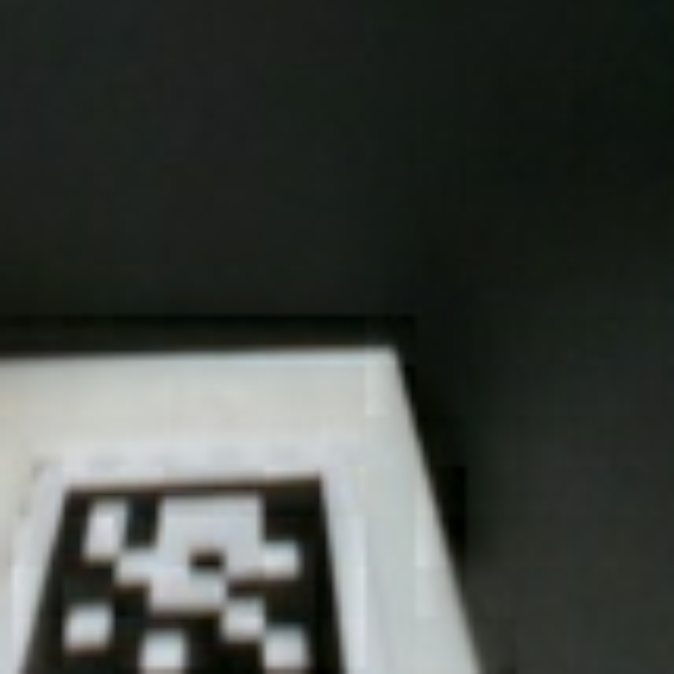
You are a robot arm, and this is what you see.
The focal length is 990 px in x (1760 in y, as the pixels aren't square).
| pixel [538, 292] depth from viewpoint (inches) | 4 |
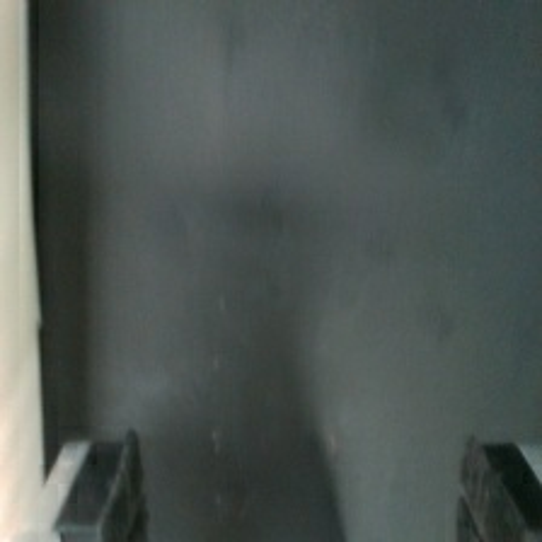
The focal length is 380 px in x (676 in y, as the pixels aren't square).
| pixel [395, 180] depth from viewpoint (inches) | 5 |
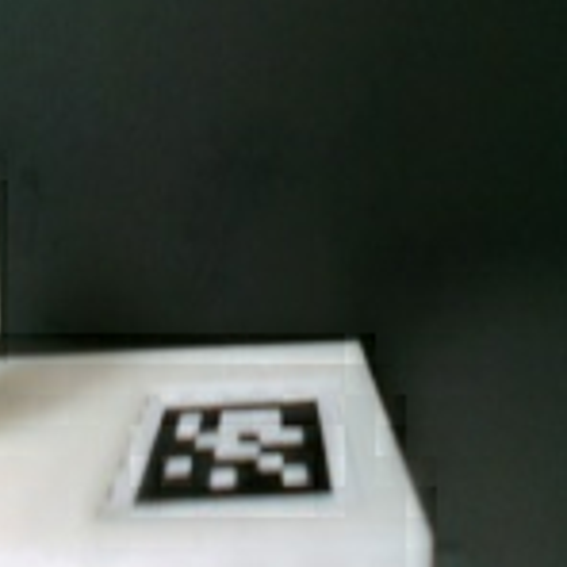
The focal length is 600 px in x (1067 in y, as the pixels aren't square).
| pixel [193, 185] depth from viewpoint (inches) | 4 |
